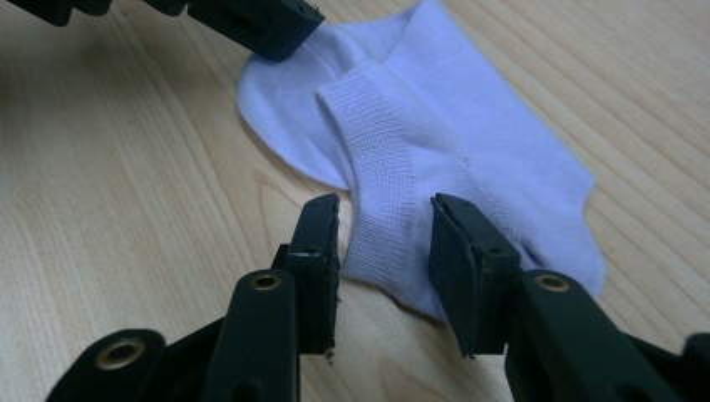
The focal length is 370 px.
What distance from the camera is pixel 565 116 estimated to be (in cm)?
13.3

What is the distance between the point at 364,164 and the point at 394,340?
5.1 centimetres

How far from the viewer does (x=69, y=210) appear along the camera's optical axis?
0.411 ft

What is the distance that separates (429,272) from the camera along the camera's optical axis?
0.296ft

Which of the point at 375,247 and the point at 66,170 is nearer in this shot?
the point at 375,247

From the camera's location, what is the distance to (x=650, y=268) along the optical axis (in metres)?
0.109

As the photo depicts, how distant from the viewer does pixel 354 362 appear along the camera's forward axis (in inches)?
4.00

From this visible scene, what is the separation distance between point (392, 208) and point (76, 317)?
0.102 metres

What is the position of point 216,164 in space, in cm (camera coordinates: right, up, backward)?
(-4.9, 1.3, -13.1)

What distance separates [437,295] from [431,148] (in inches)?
1.54

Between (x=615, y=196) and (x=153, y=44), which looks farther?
(x=153, y=44)

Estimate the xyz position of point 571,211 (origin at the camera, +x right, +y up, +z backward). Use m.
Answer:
(0.066, -0.003, -0.111)

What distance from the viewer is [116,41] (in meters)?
0.160

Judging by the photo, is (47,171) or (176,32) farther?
(176,32)

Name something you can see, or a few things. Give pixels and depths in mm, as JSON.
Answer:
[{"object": "ribbed cuff", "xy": [377, 158], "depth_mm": 106}]

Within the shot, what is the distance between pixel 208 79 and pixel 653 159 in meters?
0.168

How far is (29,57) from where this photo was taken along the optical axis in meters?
0.157

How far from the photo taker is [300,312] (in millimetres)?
71
